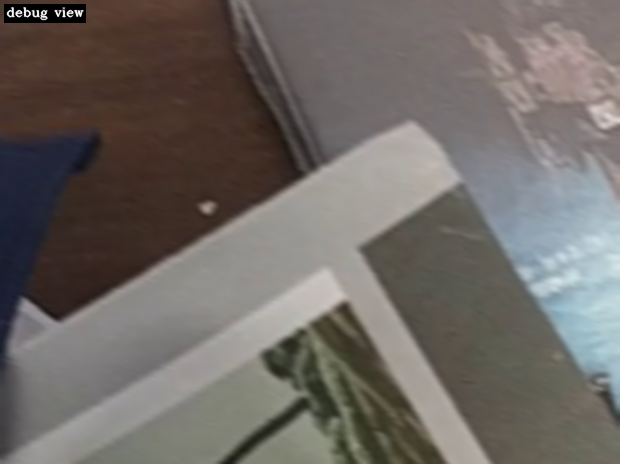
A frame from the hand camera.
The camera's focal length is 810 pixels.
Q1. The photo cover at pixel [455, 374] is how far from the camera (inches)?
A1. 4.0 in

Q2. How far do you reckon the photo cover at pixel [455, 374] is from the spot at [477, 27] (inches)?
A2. 4.2 in

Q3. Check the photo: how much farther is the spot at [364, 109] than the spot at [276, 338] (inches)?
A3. 2.9 in

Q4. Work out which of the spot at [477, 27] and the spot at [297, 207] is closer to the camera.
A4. The spot at [297, 207]

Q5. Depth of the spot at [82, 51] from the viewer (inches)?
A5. 8.2 in

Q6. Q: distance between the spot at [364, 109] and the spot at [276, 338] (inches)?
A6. 3.4 in

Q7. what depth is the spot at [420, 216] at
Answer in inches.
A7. 4.2 in

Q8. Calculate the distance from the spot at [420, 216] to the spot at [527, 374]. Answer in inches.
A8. 1.0 in

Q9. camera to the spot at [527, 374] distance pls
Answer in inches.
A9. 4.0 in

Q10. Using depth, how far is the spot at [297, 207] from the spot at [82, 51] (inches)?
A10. 5.0 in

